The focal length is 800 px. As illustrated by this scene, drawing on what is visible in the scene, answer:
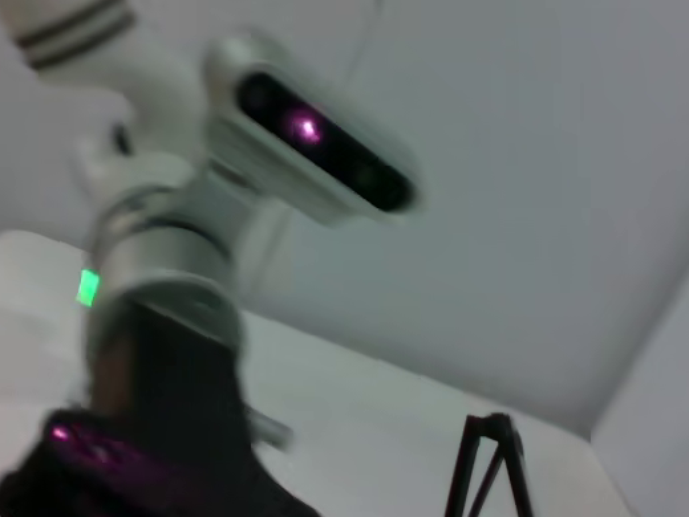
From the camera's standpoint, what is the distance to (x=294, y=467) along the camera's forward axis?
0.569m

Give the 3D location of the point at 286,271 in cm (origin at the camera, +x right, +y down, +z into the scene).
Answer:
(-5.5, 1.2, 75.2)

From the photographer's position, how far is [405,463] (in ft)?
2.097

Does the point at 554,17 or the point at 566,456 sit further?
the point at 566,456

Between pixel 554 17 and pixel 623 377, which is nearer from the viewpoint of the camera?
pixel 554 17

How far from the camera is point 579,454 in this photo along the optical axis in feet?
2.620

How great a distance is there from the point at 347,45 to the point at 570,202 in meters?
0.245

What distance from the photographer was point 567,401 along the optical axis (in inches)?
32.10

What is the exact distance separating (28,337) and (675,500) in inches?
20.60

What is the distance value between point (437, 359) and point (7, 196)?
42.7 cm

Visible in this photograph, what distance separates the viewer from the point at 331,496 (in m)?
0.557

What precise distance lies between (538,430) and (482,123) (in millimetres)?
319

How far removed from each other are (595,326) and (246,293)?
338 mm

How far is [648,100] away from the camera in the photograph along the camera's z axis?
0.696 metres

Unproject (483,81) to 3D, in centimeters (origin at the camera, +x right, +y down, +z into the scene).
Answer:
(11.9, -15.1, 68.9)

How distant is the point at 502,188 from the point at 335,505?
32.8 cm

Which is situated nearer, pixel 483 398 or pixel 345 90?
pixel 345 90

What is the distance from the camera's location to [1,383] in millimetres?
518

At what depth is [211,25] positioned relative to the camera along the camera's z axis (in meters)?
0.670

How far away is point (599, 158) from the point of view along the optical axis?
0.716 meters

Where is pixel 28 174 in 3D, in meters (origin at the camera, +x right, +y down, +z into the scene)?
(-0.277, -0.074, 0.712)
